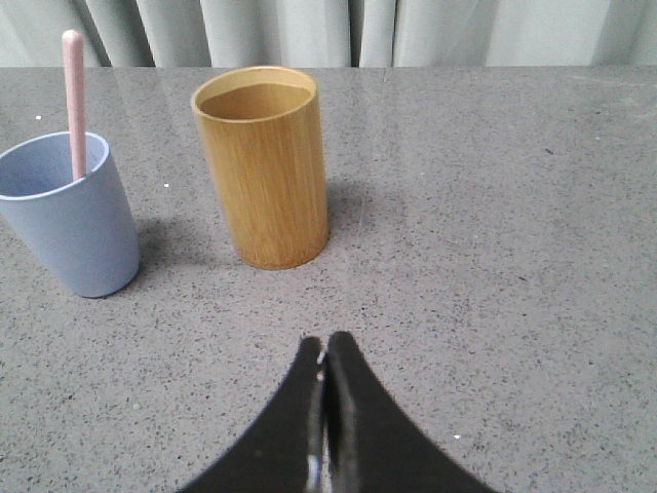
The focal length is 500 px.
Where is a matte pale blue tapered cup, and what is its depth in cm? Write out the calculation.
Location: (76, 225)
Edges: (41, 137), (93, 297)
Apparent size = sqrt((93 - 41)**2 + (297 - 137)**2) = 168 px
True size ~ 11.8 cm
Distance = focal length * true size / apparent size = 500 * 11.8 / 168 = 35.1 cm
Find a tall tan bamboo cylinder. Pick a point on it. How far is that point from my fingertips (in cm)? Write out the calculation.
Where the fingertips would meet: pixel (338, 373), depth ~ 11.7 cm
Tall tan bamboo cylinder: pixel (279, 97), depth ~ 36.1 cm
Forward = object depth - fingertip depth = 36.1 - 11.7 = 24.4 cm
Right of the fingertips ~ -3.6 cm
Down from the fingertips ~ -13.0 cm
Straight-line distance = sqrt(forward**2 + right**2 + down**2) = sqrt(24.4**2 + (-3.6)**2 + (-13.0)**2) = 27.9 cm
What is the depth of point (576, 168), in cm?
45.7
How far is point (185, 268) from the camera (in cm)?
39.4
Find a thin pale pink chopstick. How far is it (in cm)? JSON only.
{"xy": [72, 38], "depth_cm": 22.8}
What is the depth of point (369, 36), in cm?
62.5
